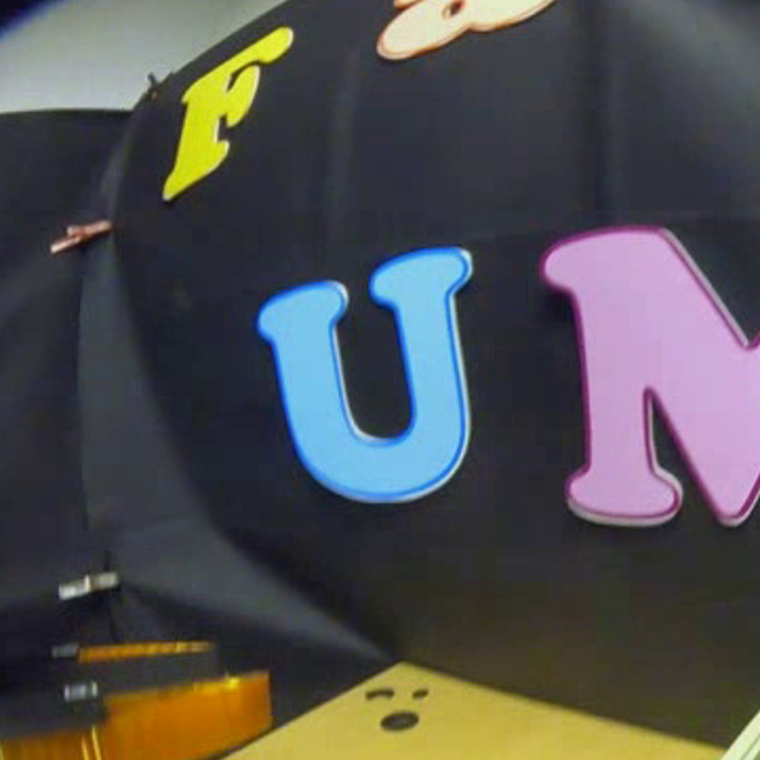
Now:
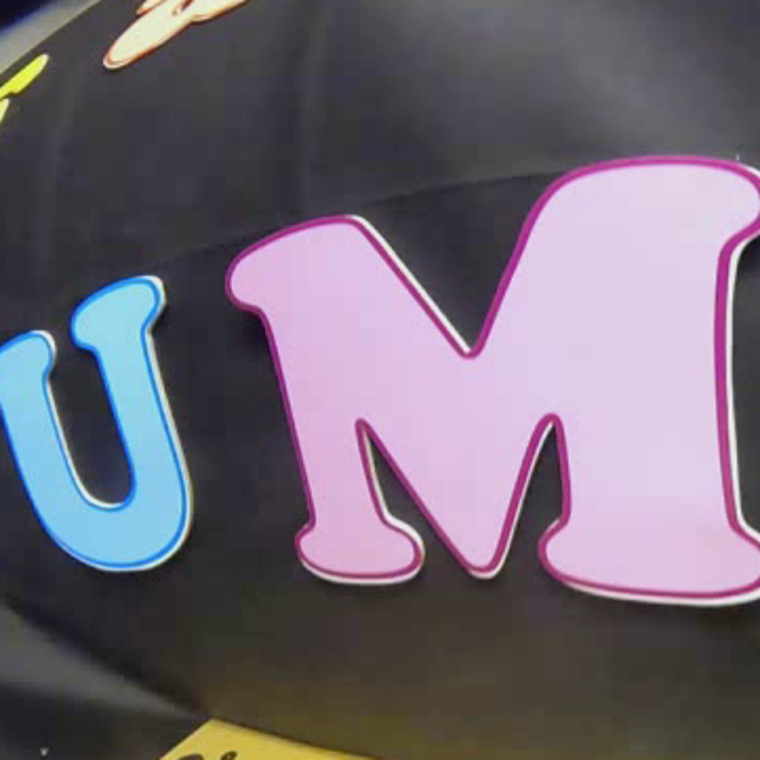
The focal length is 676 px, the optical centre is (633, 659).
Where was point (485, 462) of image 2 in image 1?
[749, 431]
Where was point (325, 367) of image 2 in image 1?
[624, 344]
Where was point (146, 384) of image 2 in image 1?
[444, 339]
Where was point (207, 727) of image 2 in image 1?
[398, 667]
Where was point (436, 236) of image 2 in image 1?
[717, 251]
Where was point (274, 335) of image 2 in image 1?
[581, 313]
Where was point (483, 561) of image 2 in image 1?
[732, 510]
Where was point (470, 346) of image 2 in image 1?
[750, 342]
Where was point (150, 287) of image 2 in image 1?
[458, 258]
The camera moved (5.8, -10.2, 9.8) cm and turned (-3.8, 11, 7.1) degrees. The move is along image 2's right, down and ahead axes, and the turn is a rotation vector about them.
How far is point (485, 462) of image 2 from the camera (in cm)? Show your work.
Match in image 1: (749, 431)
Lens distortion: too large to triangulate
Depth ≈ 38.5 cm
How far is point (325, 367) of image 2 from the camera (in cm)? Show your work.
Match in image 1: (624, 344)
Lens distortion: too large to triangulate
Depth ≈ 36.1 cm
